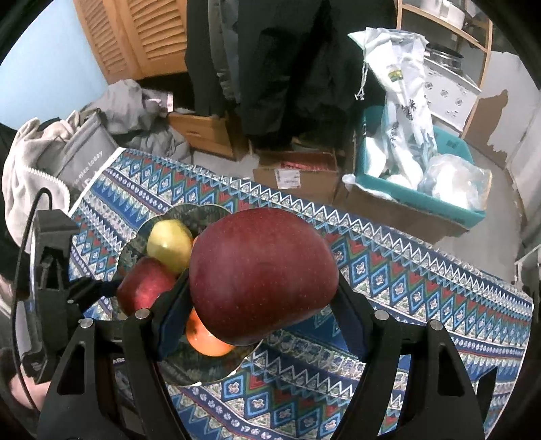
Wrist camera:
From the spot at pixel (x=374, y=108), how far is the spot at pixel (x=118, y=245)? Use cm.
Roughly 65.4 centimetres in a straight line.
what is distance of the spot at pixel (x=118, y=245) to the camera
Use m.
I'd say 0.329 metres.
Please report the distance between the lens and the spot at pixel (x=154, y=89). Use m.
Looks like 0.720 metres.
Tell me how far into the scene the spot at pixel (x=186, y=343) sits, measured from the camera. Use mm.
Close to 232 millimetres.
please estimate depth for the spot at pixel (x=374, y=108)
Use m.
It's about 0.416 metres away.
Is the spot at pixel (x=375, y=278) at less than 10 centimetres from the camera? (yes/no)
No.
